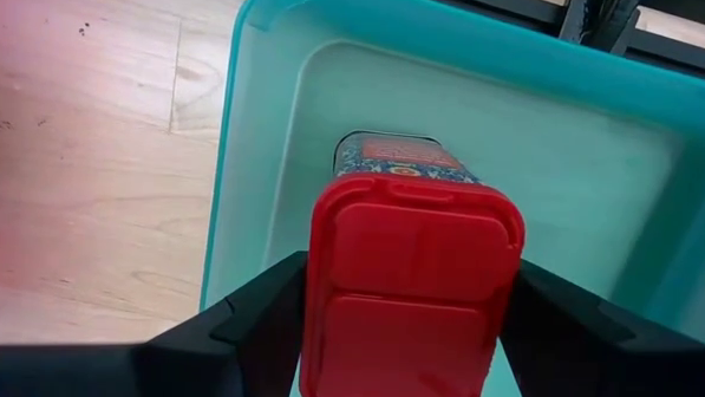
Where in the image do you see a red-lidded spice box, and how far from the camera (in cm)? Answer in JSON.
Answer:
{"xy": [405, 294], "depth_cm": 8.8}

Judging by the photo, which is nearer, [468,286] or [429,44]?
[468,286]

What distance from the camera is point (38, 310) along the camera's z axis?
0.631ft

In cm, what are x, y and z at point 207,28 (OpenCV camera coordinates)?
(-5.8, -6.8, 15.5)

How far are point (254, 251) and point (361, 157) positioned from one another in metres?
0.096

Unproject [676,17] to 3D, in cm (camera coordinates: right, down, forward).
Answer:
(13.2, -7.4, 15.1)

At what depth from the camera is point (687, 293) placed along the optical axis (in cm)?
16.7

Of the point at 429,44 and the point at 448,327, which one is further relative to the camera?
the point at 429,44

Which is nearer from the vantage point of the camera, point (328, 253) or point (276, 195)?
point (328, 253)

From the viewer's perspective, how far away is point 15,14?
0.154 meters

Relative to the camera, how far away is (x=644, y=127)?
0.531 ft

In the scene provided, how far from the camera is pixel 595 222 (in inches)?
6.89

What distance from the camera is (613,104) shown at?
0.520ft

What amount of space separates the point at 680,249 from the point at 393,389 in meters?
0.161

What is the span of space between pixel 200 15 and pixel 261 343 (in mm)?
138

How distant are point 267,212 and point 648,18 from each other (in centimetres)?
18.0

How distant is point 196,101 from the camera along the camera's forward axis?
16.3cm

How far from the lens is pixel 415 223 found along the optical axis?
0.083 meters
